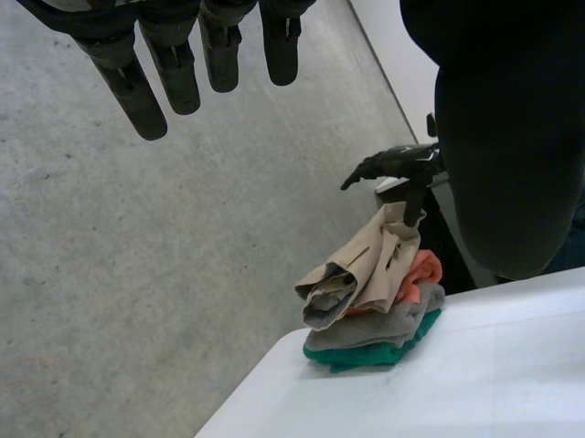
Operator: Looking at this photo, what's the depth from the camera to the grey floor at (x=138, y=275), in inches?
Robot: 28.2 inches
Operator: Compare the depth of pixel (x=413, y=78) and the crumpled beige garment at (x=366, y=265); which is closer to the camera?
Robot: the crumpled beige garment at (x=366, y=265)
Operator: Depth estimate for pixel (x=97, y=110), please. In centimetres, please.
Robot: 76.9 centimetres
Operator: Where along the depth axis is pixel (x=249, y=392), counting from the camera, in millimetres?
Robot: 744 millimetres
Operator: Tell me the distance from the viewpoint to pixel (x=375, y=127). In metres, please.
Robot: 2.068 metres
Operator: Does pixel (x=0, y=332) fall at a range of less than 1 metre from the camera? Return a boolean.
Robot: true
